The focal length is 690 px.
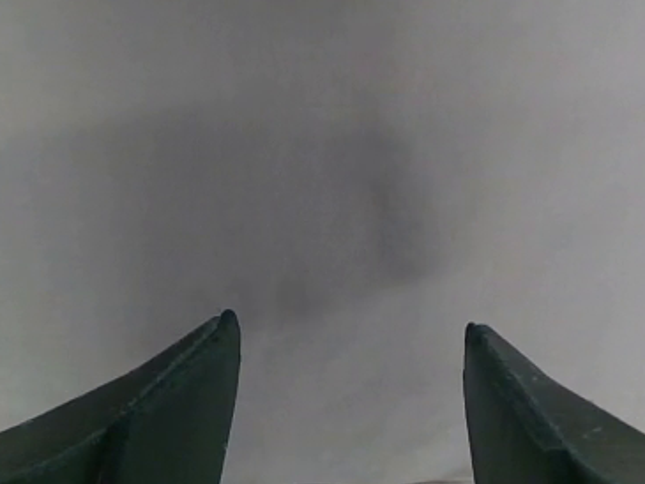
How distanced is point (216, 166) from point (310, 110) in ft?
0.083

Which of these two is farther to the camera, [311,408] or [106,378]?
[311,408]

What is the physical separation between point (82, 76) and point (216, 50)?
2.8cm

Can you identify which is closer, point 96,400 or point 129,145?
point 96,400

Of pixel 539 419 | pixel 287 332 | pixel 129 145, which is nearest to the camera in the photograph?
pixel 539 419

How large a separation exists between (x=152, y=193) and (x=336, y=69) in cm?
5.0

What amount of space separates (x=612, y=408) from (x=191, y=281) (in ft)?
0.508

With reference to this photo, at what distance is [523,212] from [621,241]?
3.9 cm

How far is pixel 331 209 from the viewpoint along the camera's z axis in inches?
6.80

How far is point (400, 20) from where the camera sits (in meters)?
0.161

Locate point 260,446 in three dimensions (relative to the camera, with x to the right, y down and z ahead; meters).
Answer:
(-0.017, 0.056, 0.192)

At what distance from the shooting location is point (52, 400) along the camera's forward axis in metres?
0.168

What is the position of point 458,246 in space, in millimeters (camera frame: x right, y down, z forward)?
(38, 1, 188)

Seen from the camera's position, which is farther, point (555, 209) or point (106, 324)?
point (555, 209)

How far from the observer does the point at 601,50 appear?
0.180 meters

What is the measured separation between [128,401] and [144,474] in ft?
0.035

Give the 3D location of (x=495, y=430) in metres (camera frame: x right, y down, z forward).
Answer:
(0.028, 0.030, 0.108)

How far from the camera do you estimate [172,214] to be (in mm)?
161

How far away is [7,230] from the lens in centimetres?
15.2

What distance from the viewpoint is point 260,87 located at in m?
0.157

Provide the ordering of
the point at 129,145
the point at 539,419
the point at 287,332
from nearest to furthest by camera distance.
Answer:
the point at 539,419 → the point at 129,145 → the point at 287,332

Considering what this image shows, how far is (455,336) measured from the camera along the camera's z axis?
19.9cm

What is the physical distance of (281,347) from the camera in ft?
0.599
